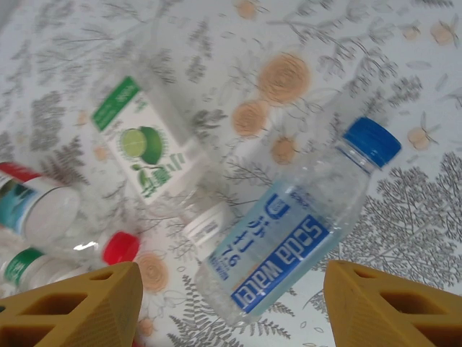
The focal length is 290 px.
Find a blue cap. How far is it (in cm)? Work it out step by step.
Position in the image: (368, 136)
Opposite edges: (353, 124), (393, 157)
Size in pixels = sqrt((393 - 353)^2 + (157 - 124)^2) = 52 px
True size ≈ 3.0 cm
Depth = focal length * true size / size in pixels = 290 * 3.0 / 52 = 16.7 cm
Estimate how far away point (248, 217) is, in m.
0.182
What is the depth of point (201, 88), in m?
0.247
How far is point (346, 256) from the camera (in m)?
0.214
